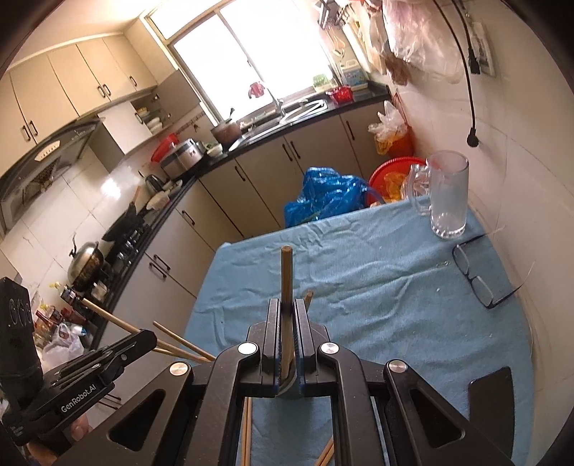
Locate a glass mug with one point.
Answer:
(448, 193)

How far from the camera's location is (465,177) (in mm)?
249

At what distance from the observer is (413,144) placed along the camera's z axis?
93.1cm

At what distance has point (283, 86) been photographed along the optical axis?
4.818 ft

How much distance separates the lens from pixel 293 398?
11.03 inches

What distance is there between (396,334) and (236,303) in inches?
13.47

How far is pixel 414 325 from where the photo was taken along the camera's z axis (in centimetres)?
27.9

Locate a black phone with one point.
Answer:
(492, 391)

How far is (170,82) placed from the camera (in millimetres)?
1348

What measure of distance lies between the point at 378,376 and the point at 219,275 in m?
0.561

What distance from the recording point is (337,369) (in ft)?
0.222

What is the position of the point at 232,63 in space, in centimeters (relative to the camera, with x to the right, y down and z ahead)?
(-42.7, -155.0, 132.9)

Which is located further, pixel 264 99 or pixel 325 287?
pixel 264 99

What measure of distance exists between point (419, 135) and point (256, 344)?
1.105m

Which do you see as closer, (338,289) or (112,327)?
(338,289)

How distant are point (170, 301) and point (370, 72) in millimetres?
1793

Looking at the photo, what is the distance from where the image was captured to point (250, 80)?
1.449 metres

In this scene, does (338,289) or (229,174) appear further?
(229,174)

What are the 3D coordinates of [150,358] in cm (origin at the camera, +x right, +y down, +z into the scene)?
(-66.6, 55.5, 85.5)
